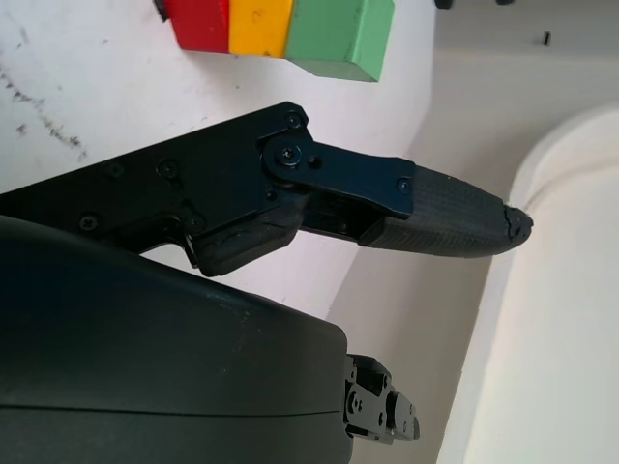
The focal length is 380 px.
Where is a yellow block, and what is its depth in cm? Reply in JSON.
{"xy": [258, 21], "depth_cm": 23.3}
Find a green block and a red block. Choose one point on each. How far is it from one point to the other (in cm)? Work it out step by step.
Green block: at (338, 38), depth ≈ 21.3 cm
Red block: at (200, 21), depth ≈ 25.4 cm
Gap in the image plane ≈ 9.6 cm
Depth gap = 25.4 - 21.3 = 4.1 cm
Distance = √(gap in the image plane² + depth gap²) = √(9.6² + 4.1²) = 10.4 cm
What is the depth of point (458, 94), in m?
1.001
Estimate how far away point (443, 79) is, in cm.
104.9
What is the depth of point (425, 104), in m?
0.878
